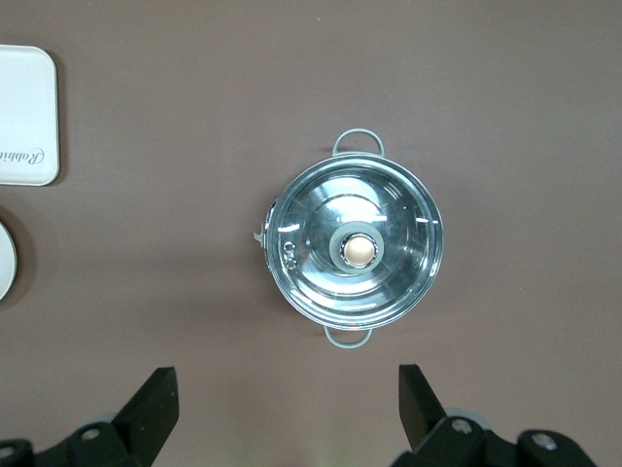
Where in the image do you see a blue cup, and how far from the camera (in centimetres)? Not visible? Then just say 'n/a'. n/a
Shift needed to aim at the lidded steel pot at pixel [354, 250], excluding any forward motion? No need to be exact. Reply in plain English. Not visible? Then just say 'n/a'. Lining up the fingers on the lidded steel pot at pixel [354, 250] means moving them 6 cm to the right and 0 cm up.
